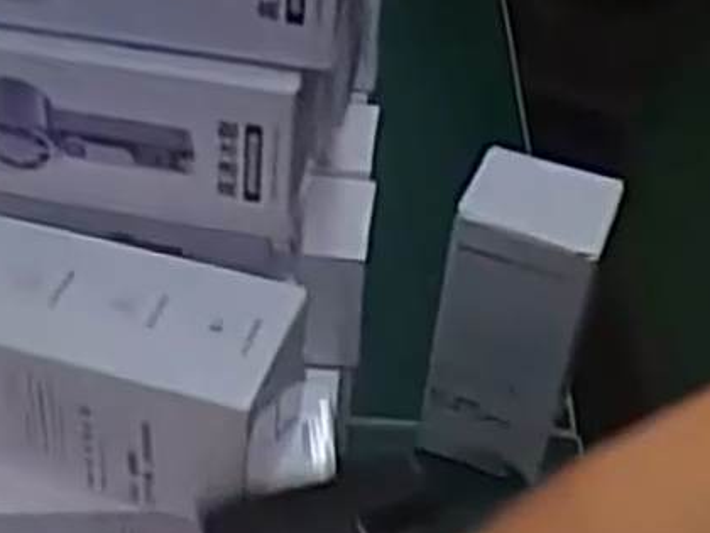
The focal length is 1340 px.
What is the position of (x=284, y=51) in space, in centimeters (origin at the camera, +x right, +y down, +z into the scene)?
(-2.5, -7.8, 48.9)

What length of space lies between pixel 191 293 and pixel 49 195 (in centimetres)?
7.4

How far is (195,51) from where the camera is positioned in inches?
19.28

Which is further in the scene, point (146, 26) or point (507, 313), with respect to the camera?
point (507, 313)

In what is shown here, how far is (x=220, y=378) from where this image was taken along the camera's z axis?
479 mm

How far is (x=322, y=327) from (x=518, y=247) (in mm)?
104

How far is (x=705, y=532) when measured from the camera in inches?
14.72

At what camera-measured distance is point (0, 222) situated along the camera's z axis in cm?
52.6

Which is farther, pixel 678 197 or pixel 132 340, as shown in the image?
pixel 678 197

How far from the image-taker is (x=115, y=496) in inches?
20.36

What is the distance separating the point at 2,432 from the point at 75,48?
0.490 ft

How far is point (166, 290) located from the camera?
1.668 ft

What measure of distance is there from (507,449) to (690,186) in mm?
1121

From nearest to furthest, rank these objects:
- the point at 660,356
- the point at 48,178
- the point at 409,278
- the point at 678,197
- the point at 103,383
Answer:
1. the point at 103,383
2. the point at 48,178
3. the point at 409,278
4. the point at 678,197
5. the point at 660,356

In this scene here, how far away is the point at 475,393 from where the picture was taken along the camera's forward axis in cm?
70.0

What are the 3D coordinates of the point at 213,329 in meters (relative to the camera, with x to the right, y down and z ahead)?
(-0.052, 0.023, 0.495)

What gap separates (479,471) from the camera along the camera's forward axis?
0.734 m

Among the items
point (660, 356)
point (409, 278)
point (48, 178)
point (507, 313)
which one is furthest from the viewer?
point (660, 356)

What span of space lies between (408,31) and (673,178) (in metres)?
0.654

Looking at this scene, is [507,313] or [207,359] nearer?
[207,359]

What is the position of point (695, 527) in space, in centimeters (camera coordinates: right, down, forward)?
(9.5, 7.3, 37.4)

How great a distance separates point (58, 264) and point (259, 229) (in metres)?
0.079

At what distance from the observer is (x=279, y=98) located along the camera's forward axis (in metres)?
0.495
